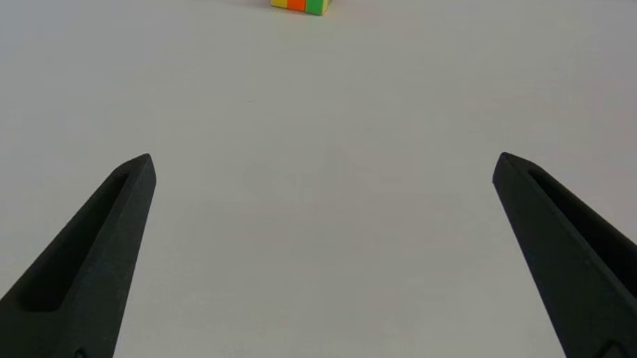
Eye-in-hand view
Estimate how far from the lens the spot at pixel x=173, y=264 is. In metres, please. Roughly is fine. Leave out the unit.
0.22
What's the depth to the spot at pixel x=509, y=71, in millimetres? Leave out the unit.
426
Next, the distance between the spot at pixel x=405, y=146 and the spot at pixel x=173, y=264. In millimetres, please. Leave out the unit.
175
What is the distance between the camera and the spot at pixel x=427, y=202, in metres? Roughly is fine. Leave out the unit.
0.27
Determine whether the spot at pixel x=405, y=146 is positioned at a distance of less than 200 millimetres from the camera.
No
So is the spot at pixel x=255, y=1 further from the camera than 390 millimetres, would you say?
Yes
